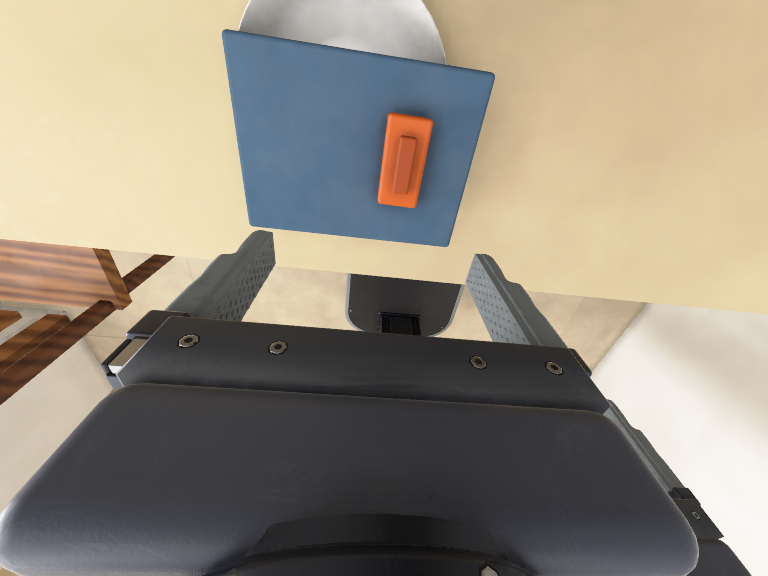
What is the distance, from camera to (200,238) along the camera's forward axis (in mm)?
459

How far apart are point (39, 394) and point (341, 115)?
211.8 cm

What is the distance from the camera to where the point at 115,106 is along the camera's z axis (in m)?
0.357

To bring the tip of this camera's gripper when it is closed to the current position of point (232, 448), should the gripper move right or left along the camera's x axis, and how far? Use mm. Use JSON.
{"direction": "left", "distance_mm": 21}

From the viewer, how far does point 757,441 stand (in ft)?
3.545

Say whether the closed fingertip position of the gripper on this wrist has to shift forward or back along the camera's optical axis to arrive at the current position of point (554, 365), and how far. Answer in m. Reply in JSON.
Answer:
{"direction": "back", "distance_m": 0.087}

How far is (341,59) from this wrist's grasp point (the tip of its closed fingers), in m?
0.228

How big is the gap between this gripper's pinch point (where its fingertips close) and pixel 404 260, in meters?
0.328

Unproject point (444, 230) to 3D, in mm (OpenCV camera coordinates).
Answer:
(78, -74, 368)

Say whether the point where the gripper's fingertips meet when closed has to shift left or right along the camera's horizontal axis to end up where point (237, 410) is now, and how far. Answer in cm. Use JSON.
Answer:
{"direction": "left", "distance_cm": 2.3}

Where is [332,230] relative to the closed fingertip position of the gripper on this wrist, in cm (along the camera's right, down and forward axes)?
(-6.1, -5.6, 20.3)

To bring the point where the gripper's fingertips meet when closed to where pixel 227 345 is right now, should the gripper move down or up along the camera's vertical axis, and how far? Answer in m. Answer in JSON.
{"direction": "down", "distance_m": 0.031}

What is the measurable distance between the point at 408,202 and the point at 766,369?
1645 millimetres

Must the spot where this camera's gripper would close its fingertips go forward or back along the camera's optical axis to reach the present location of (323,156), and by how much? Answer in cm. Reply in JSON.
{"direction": "forward", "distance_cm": 15.4}

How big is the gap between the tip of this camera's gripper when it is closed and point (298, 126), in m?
0.221

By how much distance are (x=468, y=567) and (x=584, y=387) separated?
0.054 m

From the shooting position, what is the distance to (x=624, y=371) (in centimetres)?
163.3

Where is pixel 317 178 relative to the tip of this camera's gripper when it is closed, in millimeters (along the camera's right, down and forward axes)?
(-71, -109, 167)

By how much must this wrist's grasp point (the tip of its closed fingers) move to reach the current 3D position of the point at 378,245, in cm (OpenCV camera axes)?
(-0.4, -5.3, 30.8)

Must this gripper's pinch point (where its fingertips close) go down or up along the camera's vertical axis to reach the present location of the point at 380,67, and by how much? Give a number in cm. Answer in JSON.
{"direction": "up", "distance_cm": 19.4}
